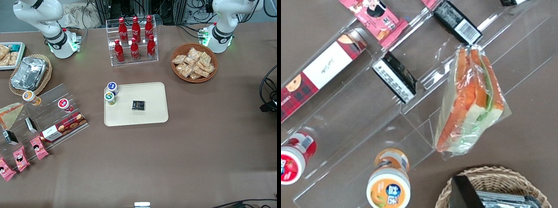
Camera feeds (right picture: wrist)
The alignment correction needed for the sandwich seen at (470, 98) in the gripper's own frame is 10.3 centimetres to the right and 0.3 centimetres up.
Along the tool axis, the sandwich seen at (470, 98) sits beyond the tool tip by 18.2 centimetres.
